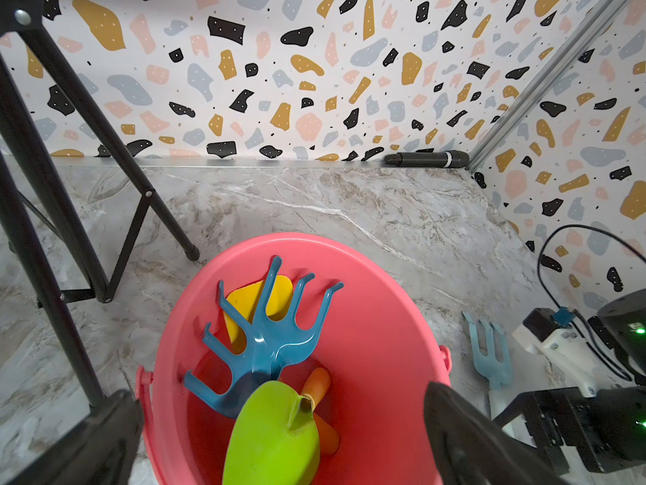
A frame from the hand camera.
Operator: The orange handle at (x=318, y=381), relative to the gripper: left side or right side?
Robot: Right
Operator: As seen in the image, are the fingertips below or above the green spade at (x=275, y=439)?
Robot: Above
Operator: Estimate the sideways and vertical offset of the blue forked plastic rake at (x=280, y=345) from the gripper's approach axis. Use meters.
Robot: 0.002 m left, 0.123 m down
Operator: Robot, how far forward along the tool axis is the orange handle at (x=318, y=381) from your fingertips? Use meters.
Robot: 0.165 m
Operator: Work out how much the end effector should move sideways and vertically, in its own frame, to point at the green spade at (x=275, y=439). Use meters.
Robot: 0.006 m left, 0.126 m down
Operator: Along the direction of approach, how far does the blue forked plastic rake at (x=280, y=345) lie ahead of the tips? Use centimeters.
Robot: 14.0 cm
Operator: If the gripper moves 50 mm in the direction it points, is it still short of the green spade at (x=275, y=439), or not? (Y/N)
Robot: Y
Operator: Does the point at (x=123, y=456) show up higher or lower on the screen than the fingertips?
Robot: Lower
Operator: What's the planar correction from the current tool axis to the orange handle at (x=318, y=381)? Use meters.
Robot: 0.040 m right, 0.201 m down
